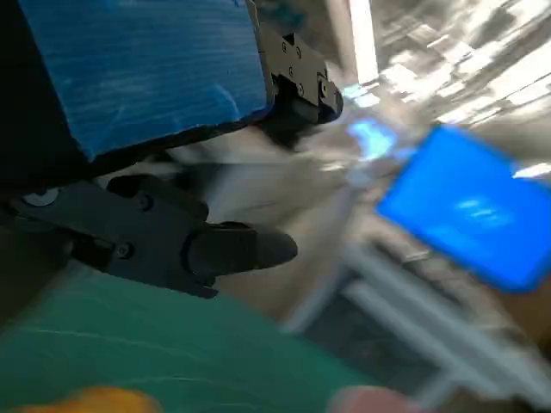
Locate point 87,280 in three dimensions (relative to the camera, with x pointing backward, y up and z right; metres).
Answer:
(-0.352, -0.075, -0.196)

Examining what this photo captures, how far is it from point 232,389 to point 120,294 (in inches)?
6.13

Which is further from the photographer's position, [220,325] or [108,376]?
[220,325]

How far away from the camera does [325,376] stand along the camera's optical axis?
1.503 feet

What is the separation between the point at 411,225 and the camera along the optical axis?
1165 millimetres

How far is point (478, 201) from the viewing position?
3.607 feet

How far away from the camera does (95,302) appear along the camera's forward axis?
13.17 inches

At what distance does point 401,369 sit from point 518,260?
586mm

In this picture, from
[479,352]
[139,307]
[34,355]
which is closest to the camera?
[34,355]

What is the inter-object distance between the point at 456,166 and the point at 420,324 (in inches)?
21.11

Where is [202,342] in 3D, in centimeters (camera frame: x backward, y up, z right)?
(-37.6, -14.9, -8.0)

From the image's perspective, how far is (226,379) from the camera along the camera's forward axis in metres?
0.353

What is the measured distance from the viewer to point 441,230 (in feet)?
3.756

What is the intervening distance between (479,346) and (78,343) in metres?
1.113

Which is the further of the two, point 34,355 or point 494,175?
point 494,175

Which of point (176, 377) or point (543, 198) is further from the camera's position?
point (543, 198)

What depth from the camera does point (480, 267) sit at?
116.6 cm

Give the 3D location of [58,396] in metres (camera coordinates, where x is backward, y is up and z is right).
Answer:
(-0.244, -0.137, -0.158)

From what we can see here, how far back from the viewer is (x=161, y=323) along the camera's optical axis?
0.363 metres

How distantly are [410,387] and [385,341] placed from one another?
7.48 inches

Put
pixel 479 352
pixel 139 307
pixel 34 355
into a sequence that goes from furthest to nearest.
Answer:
1. pixel 479 352
2. pixel 139 307
3. pixel 34 355

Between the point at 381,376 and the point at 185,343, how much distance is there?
122.6 cm

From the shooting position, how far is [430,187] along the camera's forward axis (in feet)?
3.694
